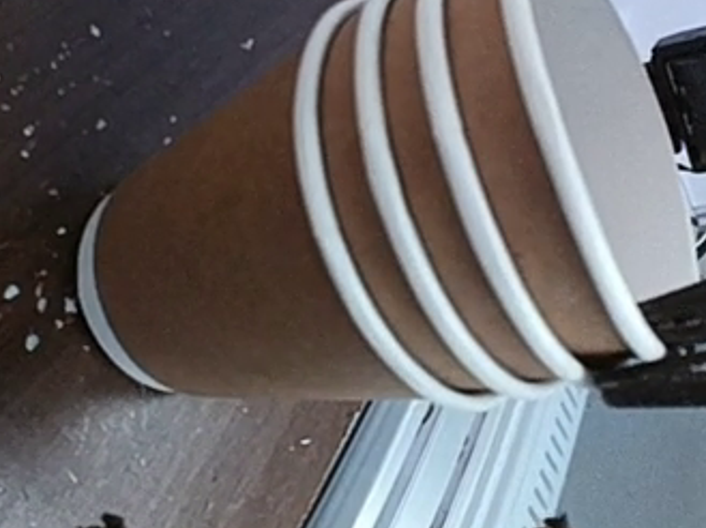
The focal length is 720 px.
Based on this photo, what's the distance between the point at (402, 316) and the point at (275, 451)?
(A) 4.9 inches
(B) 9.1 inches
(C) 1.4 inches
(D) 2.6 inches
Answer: A
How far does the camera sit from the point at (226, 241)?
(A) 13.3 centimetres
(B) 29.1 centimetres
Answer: A
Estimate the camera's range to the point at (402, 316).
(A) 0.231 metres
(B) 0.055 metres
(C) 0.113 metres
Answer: C
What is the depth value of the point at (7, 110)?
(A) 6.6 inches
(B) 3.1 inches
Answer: A
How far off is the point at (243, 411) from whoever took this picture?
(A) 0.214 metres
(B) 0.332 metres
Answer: A
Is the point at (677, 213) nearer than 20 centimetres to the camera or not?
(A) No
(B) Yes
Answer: B
